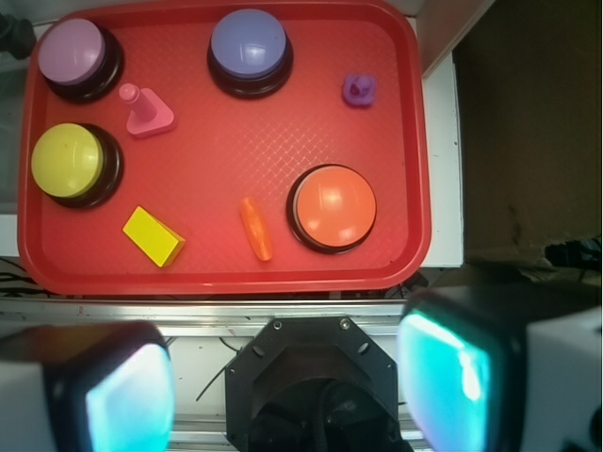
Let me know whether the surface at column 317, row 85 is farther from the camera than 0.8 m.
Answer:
no
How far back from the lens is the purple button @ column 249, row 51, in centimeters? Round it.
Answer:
around 28 cm
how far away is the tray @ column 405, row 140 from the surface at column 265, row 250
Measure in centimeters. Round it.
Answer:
around 18 cm
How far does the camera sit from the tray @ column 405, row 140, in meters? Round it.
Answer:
around 0.32 m
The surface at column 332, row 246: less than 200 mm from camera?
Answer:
no
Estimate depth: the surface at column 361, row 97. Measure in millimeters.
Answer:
around 304 mm
